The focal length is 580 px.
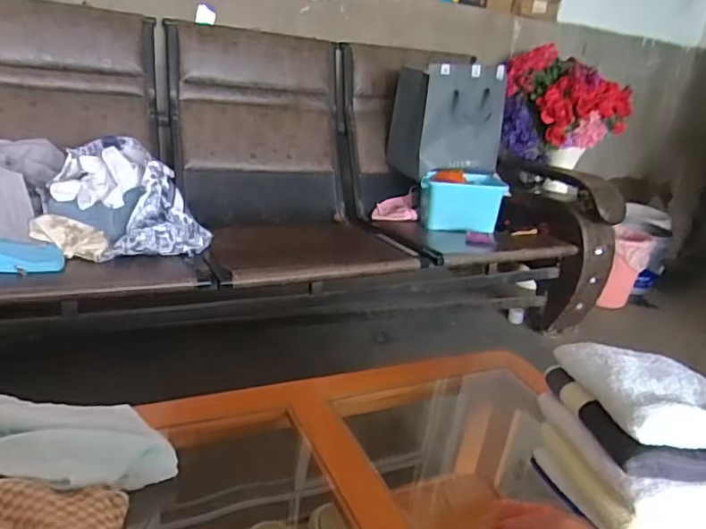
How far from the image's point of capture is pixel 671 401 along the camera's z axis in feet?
2.02

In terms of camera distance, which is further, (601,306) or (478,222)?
(601,306)

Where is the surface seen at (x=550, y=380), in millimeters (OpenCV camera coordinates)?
(253, 148, 742)

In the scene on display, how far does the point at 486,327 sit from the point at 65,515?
61.02 inches

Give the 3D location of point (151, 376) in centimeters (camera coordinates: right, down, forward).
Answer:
(-60.8, 33.8, 175.2)

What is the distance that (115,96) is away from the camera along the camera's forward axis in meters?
1.59

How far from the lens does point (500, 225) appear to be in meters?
1.86

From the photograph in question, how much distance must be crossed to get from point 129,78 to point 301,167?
0.56 m

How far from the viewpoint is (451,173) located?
1.88 meters

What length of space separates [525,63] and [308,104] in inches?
33.63

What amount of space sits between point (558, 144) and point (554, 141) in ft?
0.07

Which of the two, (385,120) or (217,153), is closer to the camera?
(217,153)

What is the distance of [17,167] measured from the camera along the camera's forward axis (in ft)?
4.50

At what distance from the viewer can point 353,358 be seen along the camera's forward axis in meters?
1.82

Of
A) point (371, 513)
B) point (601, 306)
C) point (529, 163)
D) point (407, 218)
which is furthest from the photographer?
point (601, 306)

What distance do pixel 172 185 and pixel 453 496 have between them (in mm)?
950

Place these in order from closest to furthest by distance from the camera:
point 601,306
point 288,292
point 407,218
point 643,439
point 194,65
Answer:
point 643,439
point 288,292
point 194,65
point 407,218
point 601,306

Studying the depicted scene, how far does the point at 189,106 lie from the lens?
170.2 cm

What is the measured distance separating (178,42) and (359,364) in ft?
3.61

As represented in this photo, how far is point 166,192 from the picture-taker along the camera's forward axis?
53.86 inches

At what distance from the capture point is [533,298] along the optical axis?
1.99 metres

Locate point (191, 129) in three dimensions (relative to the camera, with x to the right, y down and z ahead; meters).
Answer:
(-0.472, -0.396, 1.700)
